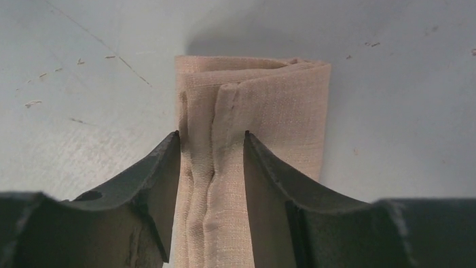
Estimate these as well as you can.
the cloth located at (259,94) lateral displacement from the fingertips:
0.9 inches right
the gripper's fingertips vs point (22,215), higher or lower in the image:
higher
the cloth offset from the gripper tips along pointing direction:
0.5 inches
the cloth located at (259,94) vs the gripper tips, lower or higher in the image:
higher
